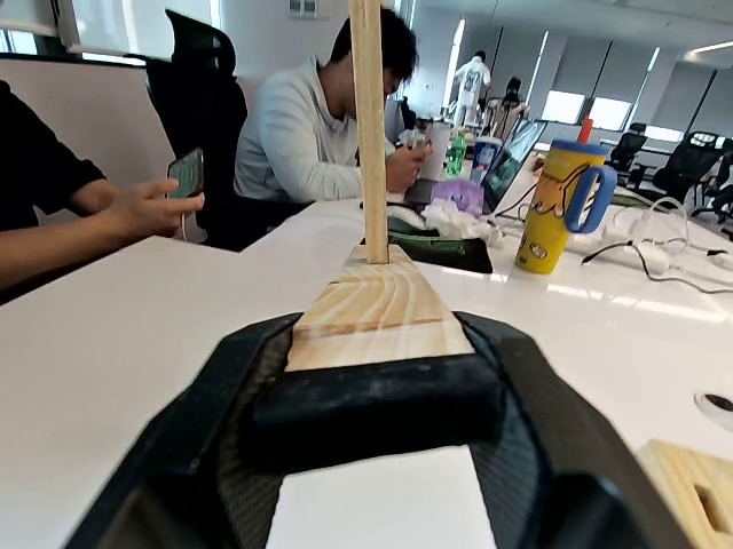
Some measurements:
> Give me the range from the camera to point (247, 383).
About 0.062 metres
> If you measured straight from point (22, 406) to point (379, 301) with a ruler, what would you get?
About 0.323 metres
> How far off is point (554, 161) from whoever took this picture?
About 0.548 metres
> From the camera's point of view, is point (379, 301) more than 0.2 metres away? True or false?
False
